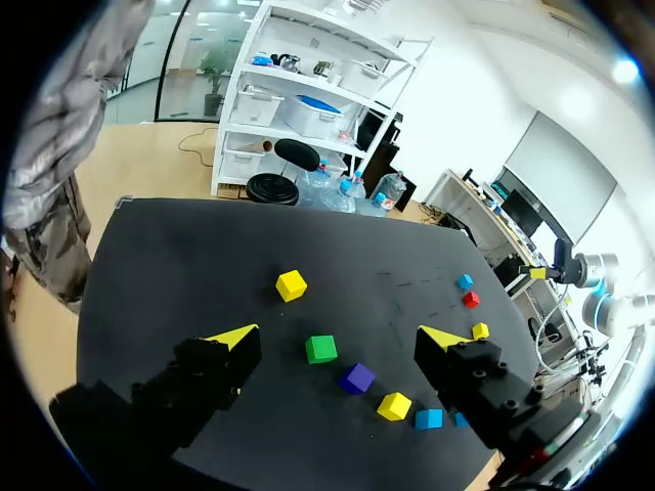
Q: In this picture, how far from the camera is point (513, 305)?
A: roughly 0.637 m
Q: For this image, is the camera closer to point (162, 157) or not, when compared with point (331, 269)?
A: no
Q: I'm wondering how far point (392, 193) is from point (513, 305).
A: roughly 1.641 m
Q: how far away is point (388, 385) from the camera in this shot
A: roughly 0.266 m
